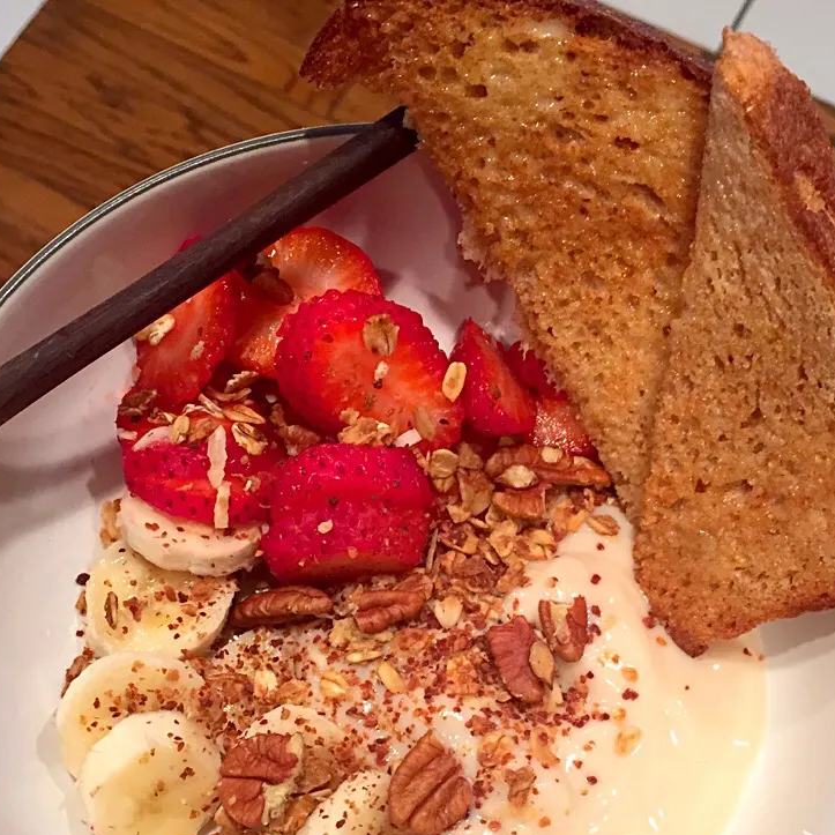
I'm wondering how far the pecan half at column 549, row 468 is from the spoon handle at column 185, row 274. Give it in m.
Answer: 0.08 metres
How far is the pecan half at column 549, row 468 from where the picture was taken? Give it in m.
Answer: 0.31 metres
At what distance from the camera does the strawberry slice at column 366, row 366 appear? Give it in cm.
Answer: 30 centimetres
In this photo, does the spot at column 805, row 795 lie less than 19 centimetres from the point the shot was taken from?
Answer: No
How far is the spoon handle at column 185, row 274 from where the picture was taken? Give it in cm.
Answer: 29 centimetres
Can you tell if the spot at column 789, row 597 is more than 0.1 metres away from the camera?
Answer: Yes
